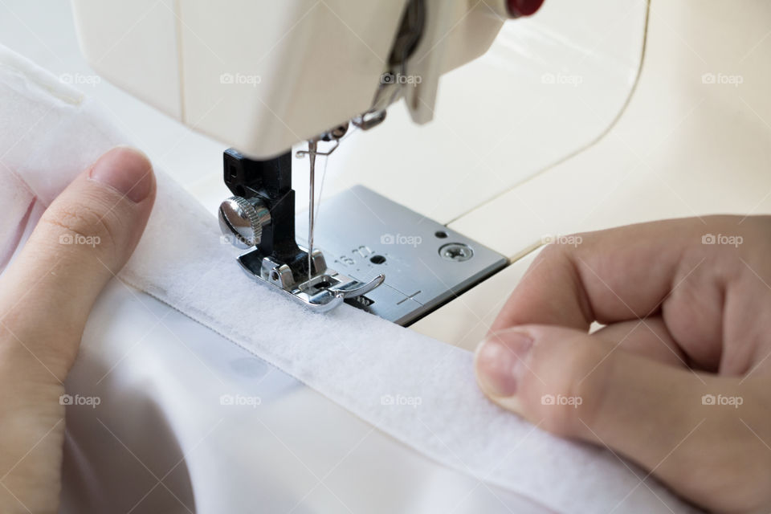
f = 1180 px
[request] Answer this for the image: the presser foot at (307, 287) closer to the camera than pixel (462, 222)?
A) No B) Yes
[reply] B
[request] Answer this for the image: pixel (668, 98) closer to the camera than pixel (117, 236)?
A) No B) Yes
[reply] A
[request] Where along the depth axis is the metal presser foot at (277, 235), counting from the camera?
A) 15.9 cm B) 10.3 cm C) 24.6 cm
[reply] C
